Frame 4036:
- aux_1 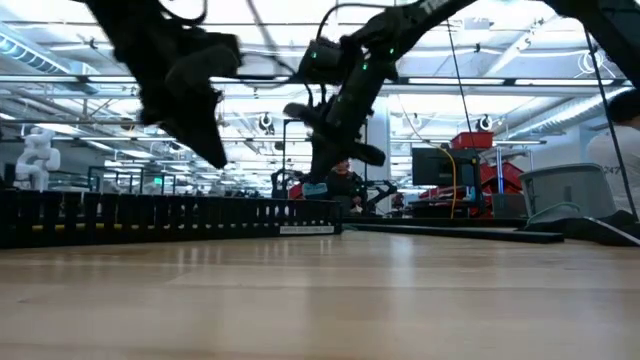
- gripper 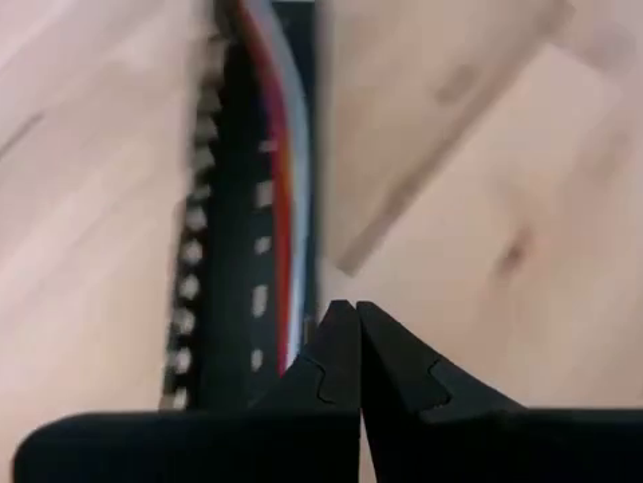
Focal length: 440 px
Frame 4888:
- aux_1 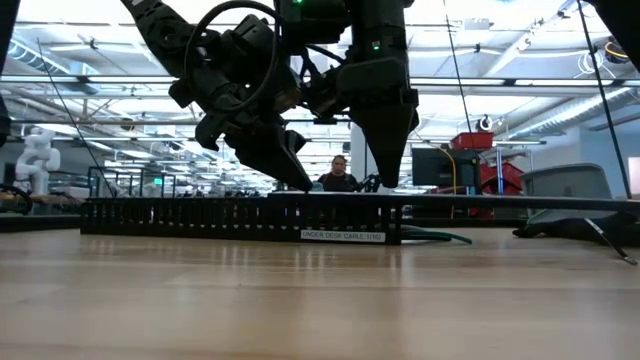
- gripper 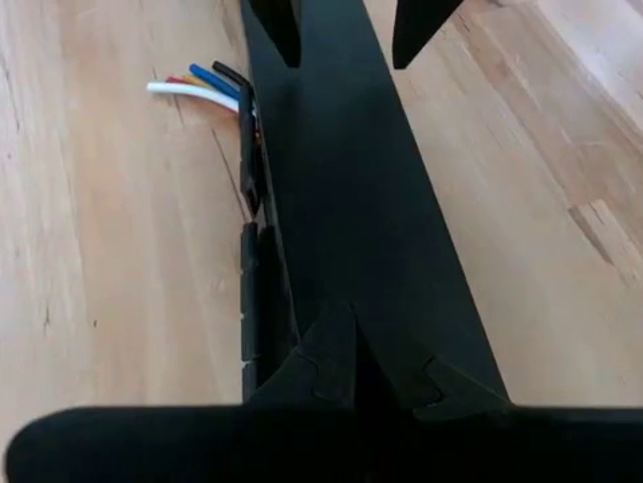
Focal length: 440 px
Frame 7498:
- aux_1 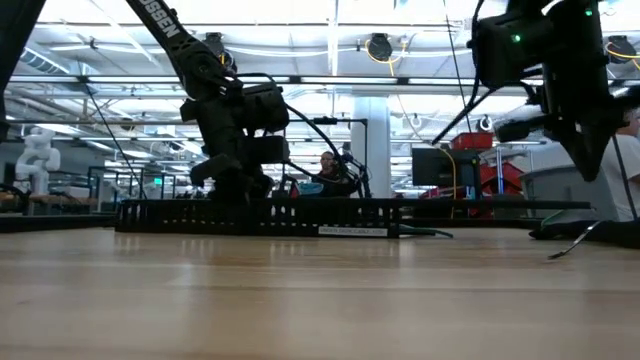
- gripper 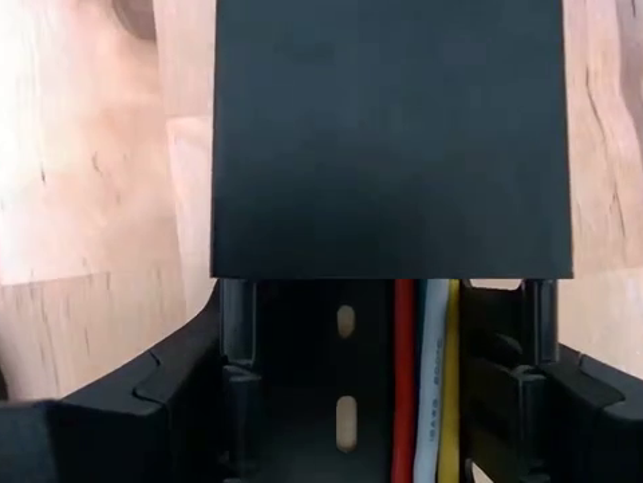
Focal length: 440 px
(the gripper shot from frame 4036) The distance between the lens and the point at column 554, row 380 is 186 millimetres.
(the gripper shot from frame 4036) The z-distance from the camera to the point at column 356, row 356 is 73 millimetres.
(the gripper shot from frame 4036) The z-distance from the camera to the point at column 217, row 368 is 182 millimetres.
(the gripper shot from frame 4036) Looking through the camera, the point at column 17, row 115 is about 222 millimetres away.
